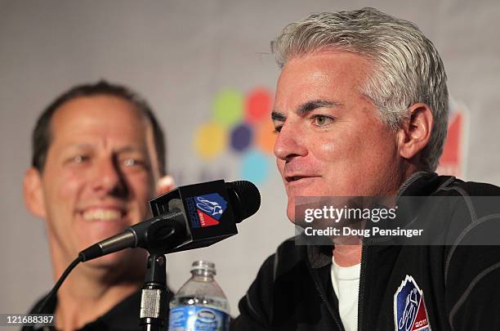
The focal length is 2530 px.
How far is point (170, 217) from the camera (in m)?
2.638
